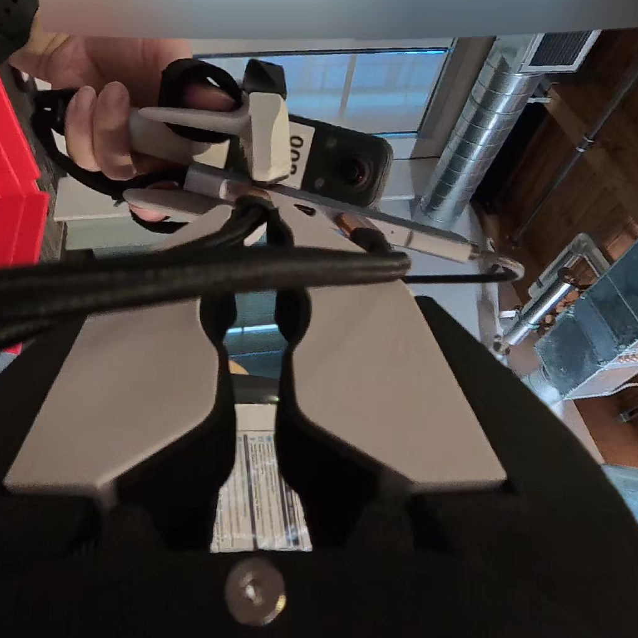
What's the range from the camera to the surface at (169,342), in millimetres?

85 millimetres.

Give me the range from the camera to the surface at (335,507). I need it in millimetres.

Maybe 79 millimetres.

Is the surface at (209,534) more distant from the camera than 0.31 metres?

yep

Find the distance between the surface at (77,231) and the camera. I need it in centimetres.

359.1 centimetres, roughly.

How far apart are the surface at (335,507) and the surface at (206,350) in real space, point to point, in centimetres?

Around 3.0 centimetres, point to point.

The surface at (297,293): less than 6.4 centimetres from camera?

nope

